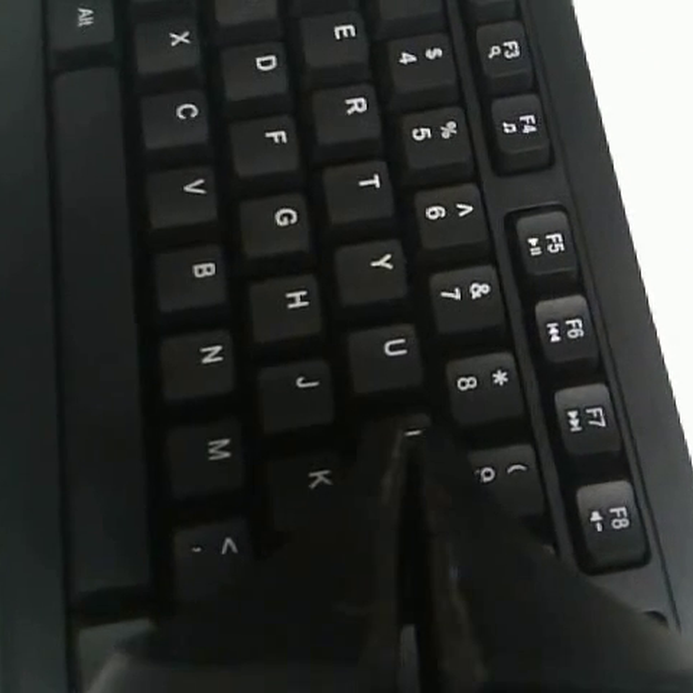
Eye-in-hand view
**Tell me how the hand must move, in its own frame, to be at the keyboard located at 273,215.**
Left by 2.9 centimetres; up by 4.0 centimetres; forward by 5.3 centimetres.

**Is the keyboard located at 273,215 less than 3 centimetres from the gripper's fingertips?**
No.

